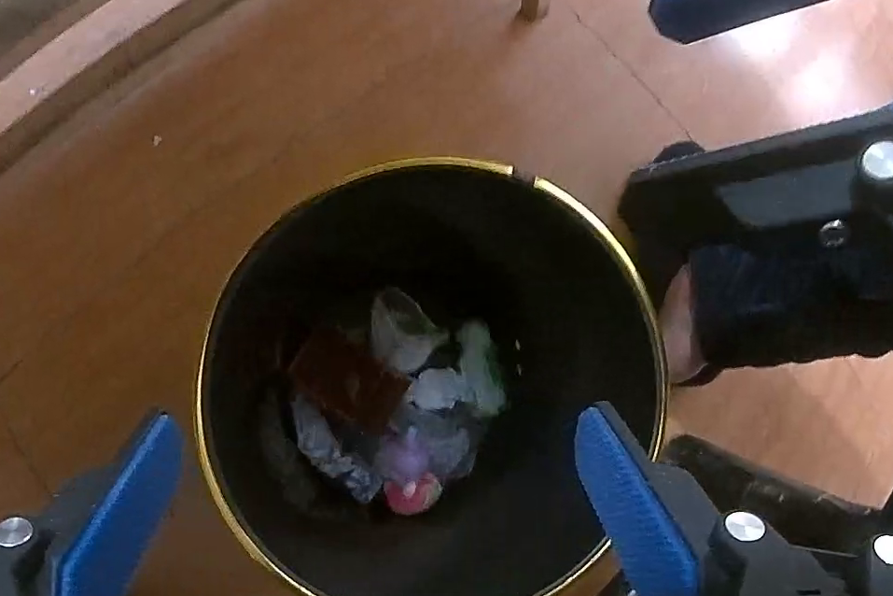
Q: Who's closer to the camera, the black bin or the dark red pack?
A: The black bin.
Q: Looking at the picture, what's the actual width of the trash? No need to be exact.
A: 7 inches.
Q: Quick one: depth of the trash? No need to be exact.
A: 18 inches.
